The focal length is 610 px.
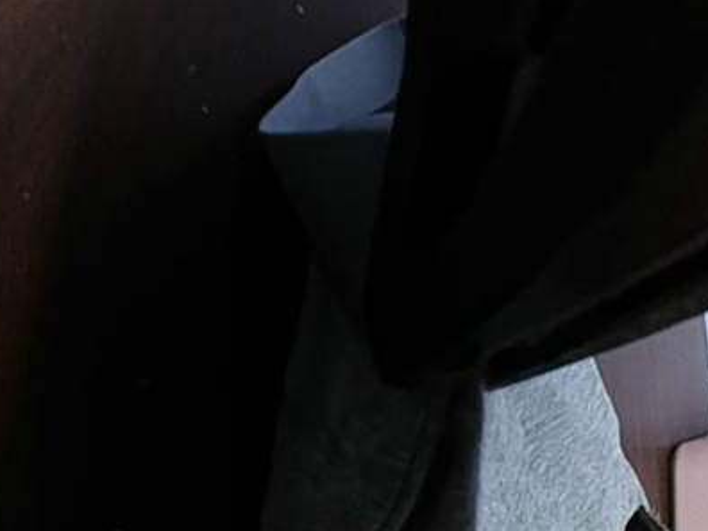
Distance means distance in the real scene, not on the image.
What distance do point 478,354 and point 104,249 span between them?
77mm

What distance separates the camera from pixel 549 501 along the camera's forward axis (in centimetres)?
18.9

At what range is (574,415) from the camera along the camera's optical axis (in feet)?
0.68

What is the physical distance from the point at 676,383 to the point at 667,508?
0.324 ft

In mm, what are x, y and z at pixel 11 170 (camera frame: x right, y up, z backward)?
(-61, 16, -96)

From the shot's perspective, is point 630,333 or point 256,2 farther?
point 256,2

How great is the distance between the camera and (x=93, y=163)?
10.9 cm

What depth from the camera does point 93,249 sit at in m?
0.11

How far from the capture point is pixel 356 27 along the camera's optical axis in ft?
0.60

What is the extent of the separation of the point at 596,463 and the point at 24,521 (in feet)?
0.66

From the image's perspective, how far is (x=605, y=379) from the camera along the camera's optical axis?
28.1 cm

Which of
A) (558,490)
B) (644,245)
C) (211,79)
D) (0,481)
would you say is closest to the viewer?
(644,245)

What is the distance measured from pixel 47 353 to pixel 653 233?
0.10m

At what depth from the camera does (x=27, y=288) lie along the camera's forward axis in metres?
0.10

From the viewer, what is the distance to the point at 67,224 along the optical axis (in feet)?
0.34

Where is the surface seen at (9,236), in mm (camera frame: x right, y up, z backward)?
(-60, 5, -94)

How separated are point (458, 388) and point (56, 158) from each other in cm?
8.2

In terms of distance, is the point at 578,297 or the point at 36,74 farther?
the point at 36,74

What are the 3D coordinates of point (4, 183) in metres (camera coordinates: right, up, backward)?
(-0.062, 0.014, -0.094)

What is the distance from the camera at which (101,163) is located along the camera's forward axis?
11.0 centimetres

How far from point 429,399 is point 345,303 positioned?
2.3cm

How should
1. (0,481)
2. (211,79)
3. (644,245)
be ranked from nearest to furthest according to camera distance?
(644,245), (0,481), (211,79)
